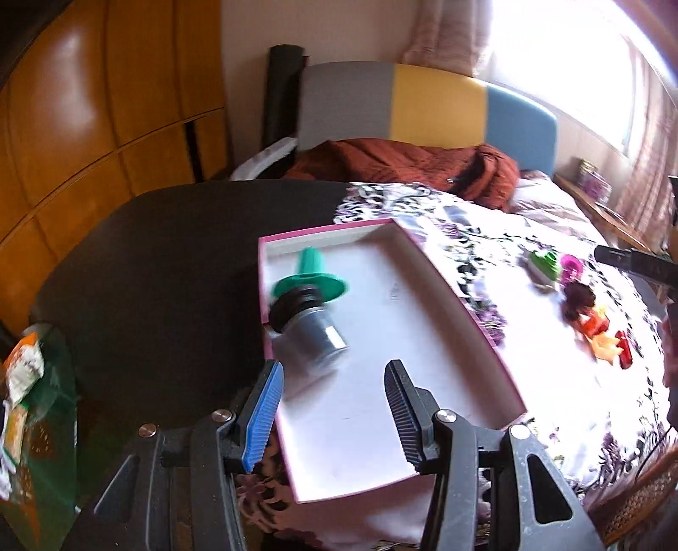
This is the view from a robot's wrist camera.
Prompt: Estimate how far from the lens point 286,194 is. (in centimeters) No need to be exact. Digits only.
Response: 49

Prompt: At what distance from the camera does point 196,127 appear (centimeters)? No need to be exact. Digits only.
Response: 89

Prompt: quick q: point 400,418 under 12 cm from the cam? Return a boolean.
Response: True

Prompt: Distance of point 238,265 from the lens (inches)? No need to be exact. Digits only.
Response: 13

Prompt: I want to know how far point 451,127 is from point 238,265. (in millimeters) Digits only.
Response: 939

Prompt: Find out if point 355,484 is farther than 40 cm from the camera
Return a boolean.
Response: False

